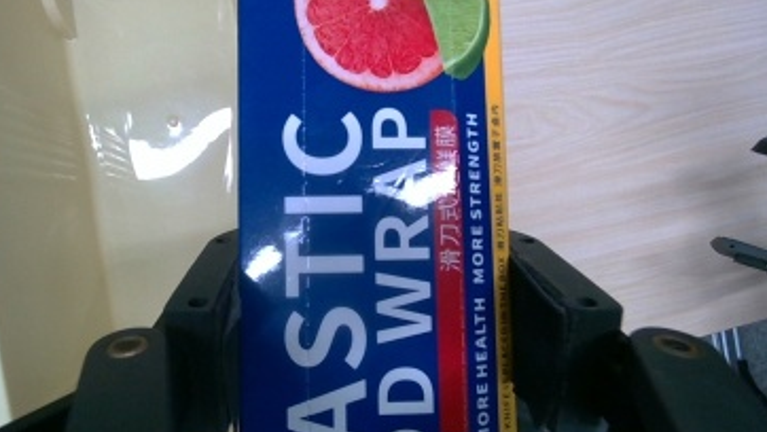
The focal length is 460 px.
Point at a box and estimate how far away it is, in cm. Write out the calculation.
Location: (378, 397)
Endpoints: (243, 233), (508, 231)
Size in pixels = sqrt((508 - 243)^2 + (233 - 231)^2) = 265 px
Actual size: about 5.0 cm
Depth = focal length * actual size / size in pixels = 460 * 5.0 / 265 = 8.7 cm
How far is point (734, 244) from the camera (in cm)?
37.5
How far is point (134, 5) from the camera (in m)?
0.356
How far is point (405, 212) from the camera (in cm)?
8.6
